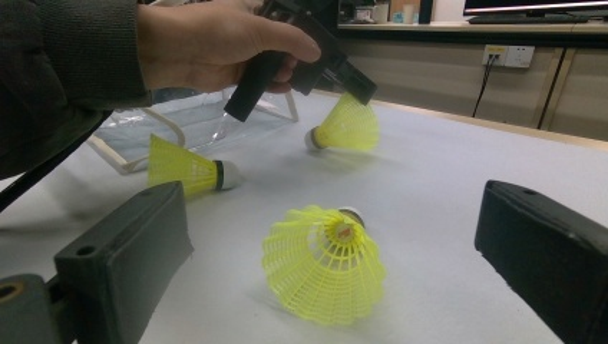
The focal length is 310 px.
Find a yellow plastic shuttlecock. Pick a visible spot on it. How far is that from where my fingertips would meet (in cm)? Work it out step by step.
Where the fingertips would meet: pixel (328, 189), depth ≈ 11.2 cm
Yellow plastic shuttlecock: pixel (326, 273), depth ≈ 18.7 cm
Ahead = object depth − fingertip depth = 18.7 − 11.2 = 7.5 cm
Right of the fingertips ≈ 0.5 cm
Down from the fingertips ≈ 5.5 cm
Straight-line distance = √(ahead² + right² + down²) = √(7.5² + 0.5² + 5.5²) = 9.3 cm
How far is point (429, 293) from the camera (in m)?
0.179
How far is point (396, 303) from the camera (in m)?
0.174
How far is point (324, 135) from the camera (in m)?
0.355
